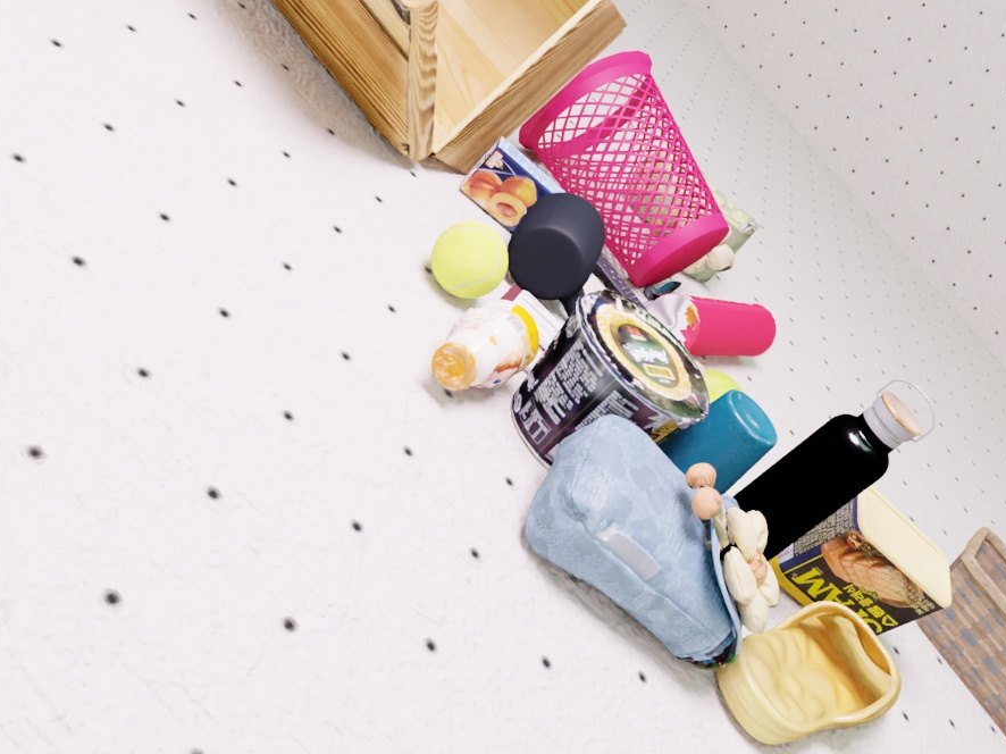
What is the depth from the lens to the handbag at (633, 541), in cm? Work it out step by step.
Edge pixels: (540, 484), (742, 632)
Physical size parallel to the image plane ≈ 18.0 cm
Size in the image = √((742 - 540)² + (632 - 484)²) = 250 px
Focal length ≈ 1040 px
Depth = focal length × physical size / size in the image = 1040 × 18.0 / 250 = 74.9 cm
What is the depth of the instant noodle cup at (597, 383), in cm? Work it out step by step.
Edge pixels: (511, 401), (709, 401)
Physical size parallel to the image plane ≈ 15.8 cm
Size in the image = 709 - 511 = 198 px
Depth = focal length × physical size / size in the image = 1040 × 15.8 / 198 = 83.0 cm
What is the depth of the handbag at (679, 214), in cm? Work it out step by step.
Edge pixels: (631, 227), (755, 227)
Physical size parallel to the image plane ≈ 16.3 cm
Size in the image = 755 - 631 = 124 px
Depth = focal length × physical size / size in the image = 1040 × 16.3 / 124 = 136.7 cm
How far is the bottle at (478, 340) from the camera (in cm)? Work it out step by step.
Edge pixels: (433, 352), (537, 352)
Physical size parallel to the image plane ≈ 8.0 cm
Size in the image = 537 - 433 = 104 px
Depth = focal length × physical size / size in the image = 1040 × 8.0 / 104 = 80.0 cm
